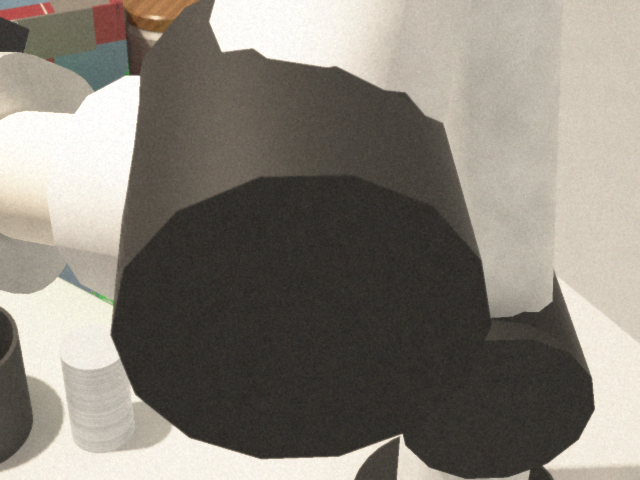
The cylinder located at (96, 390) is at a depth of seventy-eight centimetres.
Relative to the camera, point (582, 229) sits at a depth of two hundred thirty-six centimetres.
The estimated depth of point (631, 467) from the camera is eighty-one centimetres.
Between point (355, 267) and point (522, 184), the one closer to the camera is point (355, 267).
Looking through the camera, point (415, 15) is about thirty-five centimetres away.
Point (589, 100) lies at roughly two hundred seventy-five centimetres from the camera.
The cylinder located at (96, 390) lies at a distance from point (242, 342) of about forty-eight centimetres.
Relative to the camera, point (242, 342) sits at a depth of thirty-two centimetres.
